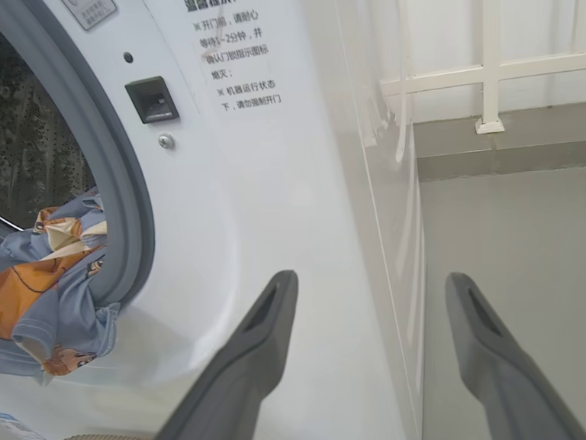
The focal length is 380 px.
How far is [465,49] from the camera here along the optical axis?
2.661 feet

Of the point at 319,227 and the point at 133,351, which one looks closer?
the point at 319,227

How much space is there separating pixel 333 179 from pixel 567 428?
5.50 inches

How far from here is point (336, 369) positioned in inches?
10.36

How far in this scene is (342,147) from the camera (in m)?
0.178

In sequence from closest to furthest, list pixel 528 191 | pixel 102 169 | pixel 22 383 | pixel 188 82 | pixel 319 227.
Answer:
pixel 188 82 → pixel 319 227 → pixel 102 169 → pixel 22 383 → pixel 528 191

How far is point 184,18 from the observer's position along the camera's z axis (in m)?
0.156

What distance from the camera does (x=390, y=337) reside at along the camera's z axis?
0.840 ft

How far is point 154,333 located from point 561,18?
3.180 feet

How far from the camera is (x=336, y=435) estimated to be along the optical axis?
1.038 feet

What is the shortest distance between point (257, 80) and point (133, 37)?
6.9cm

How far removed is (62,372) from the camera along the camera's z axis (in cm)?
29.1

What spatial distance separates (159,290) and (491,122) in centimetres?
86.3

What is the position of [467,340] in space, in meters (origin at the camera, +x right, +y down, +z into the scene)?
(0.037, 0.026, 0.075)

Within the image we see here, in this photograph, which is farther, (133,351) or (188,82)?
(133,351)

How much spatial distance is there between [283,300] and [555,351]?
1.774ft

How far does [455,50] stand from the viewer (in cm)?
82.0

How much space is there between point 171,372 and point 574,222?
0.745 meters

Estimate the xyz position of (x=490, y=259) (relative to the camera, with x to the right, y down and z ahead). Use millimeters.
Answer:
(368, 75, 646)

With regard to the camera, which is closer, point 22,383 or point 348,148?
point 348,148

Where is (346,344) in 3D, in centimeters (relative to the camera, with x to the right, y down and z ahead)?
(3.5, 8.3, 24.5)

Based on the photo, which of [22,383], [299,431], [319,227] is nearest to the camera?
[319,227]

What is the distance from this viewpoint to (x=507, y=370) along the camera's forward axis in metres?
0.061
